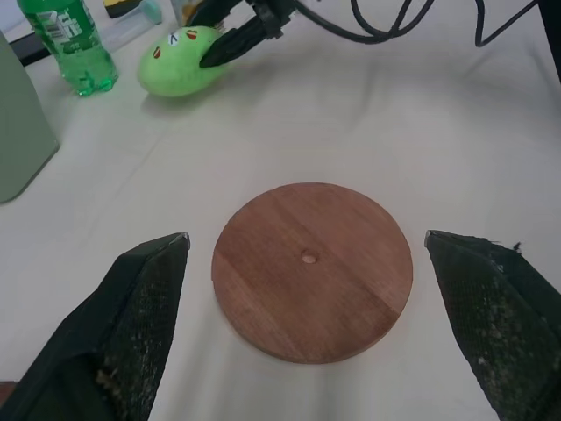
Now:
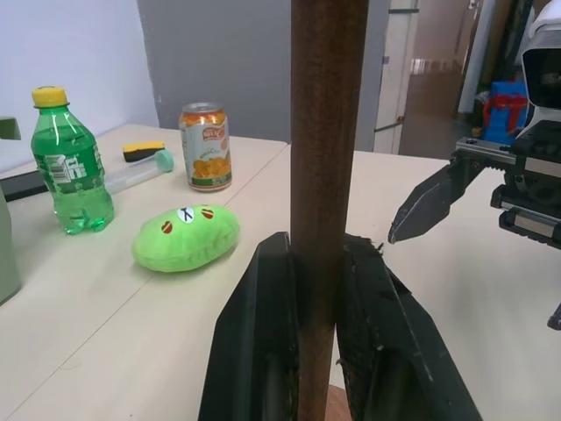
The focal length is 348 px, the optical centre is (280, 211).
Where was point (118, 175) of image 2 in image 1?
[110, 32]
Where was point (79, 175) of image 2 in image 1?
[75, 33]
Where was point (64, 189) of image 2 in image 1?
[65, 49]
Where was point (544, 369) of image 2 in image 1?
[503, 159]
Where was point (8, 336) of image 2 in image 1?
[65, 180]
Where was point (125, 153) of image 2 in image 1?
[108, 8]
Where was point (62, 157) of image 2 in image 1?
[54, 13]
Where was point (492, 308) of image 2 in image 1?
[469, 117]
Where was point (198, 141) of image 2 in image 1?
out of view
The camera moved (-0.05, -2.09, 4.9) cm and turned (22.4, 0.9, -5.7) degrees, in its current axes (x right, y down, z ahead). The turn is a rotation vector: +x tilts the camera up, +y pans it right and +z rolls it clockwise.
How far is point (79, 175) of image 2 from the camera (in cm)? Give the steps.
In image 1: (75, 33)
Lens distortion: small
Without the rotation = (75, 33) rotated by (-22.4, -0.9, 5.7) degrees = (102, 165)
Shift in x = 102 − 79 = 23 px
Pixels from centre = 102 − 280 = -178 px
Depth = (focal length × move right − pixels from centre × move ahead) ÷ shift = (348 × (-0.05) − (-178) × 4.9) ÷ 23 = (-17.4 − (-872.2)) ÷ 23 = 854.8 ÷ 23 = 37.2 cm
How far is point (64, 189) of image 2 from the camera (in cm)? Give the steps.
In image 1: (65, 49)
Lens distortion: small
Without the rotation = (65, 49) rotated by (-22.4, -0.9, 5.7) degrees = (89, 176)
Shift in x = 89 − 64 = 25 px
Pixels from centre = 89 − 280 = -191 px
Depth = (focal length × move right − pixels from centre × move ahead) ÷ shift = (348 × (-0.05) − (-191) × 4.9) ÷ 25 = (-17.4 − (-935.9)) ÷ 25 = 918.5 ÷ 25 = 36.7 cm
